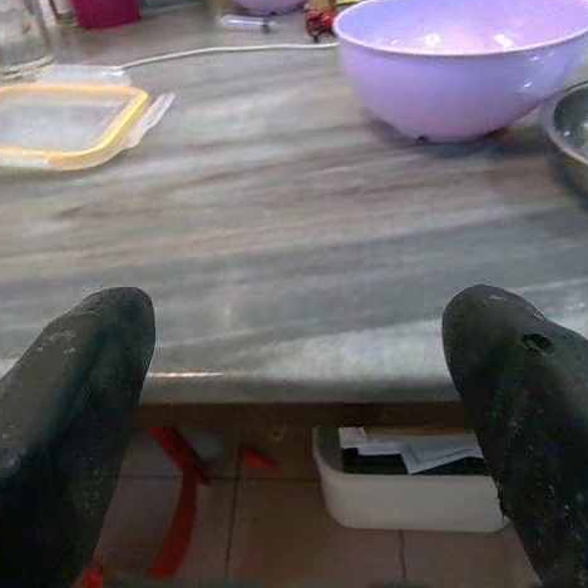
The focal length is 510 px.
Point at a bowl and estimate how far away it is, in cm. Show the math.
Position in the image: (448, 62)
Edges: (342, 63), (577, 63)
Size in the image = 577 - 342 = 235 px
Actual size ≈ 11.8 cm
Depth = focal length × actual size / size in the image = 510 × 11.8 / 235 = 25.6 cm
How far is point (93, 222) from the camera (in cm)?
27.6
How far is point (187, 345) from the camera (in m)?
0.199
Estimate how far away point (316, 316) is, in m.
0.207
